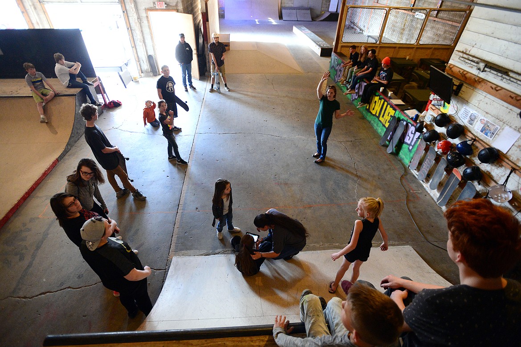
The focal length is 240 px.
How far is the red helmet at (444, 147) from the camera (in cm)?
470.7
